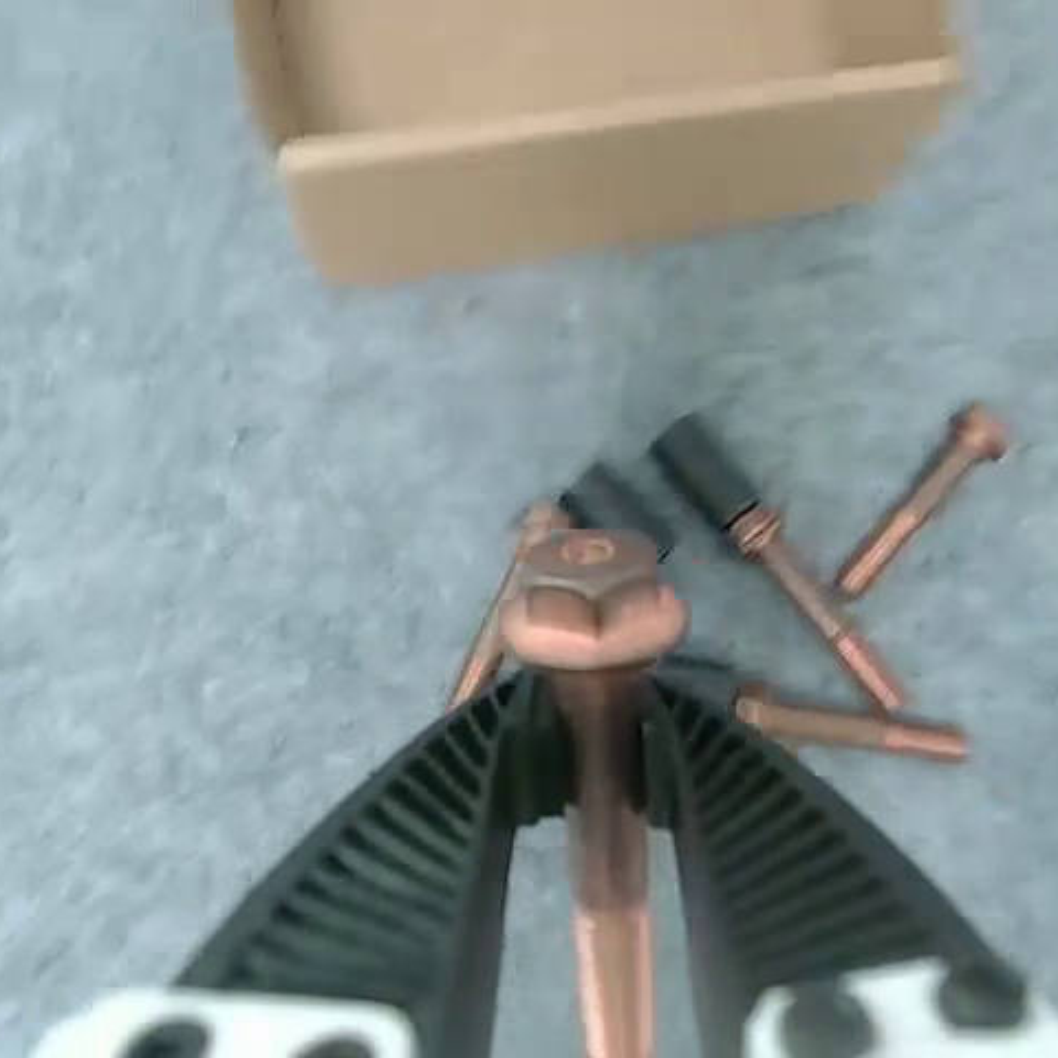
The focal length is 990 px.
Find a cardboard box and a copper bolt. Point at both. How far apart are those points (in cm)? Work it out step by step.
Cardboard box: pixel (448, 133), depth ≈ 25.7 cm
Copper bolt: pixel (977, 439), depth ≈ 31.8 cm
Offset in the image plane ≈ 17.2 cm
Depth offset = 31.8 − 25.7 = 6.1 cm
Straight-line distance = √(offset in the image plane² + depth offset²) = √(17.2² + 6.1²) = 18.2 cm
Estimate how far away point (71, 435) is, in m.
0.293
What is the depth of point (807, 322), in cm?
33.3
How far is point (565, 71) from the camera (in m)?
0.339
